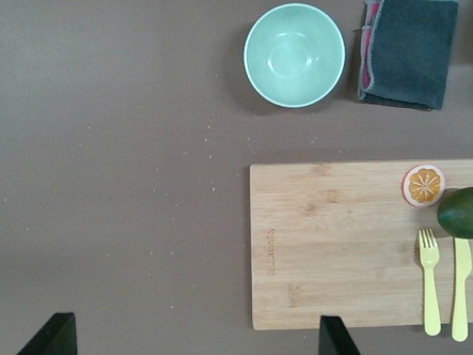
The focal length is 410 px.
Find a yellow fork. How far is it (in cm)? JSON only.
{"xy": [429, 280], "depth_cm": 57.1}
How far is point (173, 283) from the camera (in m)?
0.589
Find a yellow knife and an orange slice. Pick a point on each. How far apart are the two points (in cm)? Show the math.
Yellow knife: at (462, 287), depth ~ 57.3 cm
Orange slice: at (425, 184), depth ~ 54.8 cm
Gap in the image plane ~ 15.8 cm
Depth gap = 57.3 - 54.8 = 2.5 cm
Distance = sqrt(gap in the image plane**2 + depth gap**2) = sqrt(15.8**2 + 2.5**2) = 16.0 cm
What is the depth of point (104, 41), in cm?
53.5
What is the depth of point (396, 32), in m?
0.512
